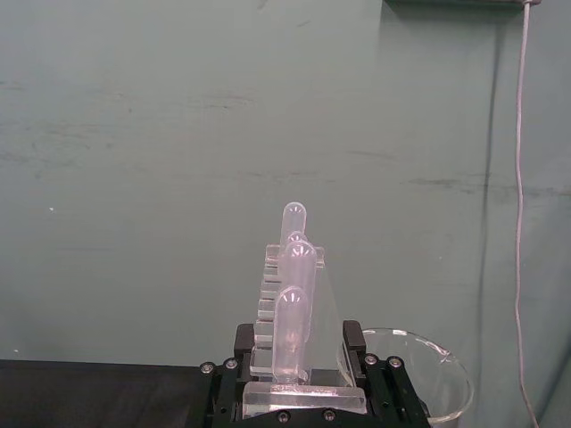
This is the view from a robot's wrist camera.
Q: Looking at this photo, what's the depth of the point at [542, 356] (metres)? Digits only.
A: 0.843
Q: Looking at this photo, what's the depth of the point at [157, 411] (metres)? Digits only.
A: 0.342
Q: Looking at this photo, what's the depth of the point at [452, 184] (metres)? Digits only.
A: 0.689
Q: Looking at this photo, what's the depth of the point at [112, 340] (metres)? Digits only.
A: 0.824
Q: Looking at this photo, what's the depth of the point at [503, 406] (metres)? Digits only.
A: 0.908
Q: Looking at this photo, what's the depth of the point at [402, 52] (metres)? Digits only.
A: 0.628
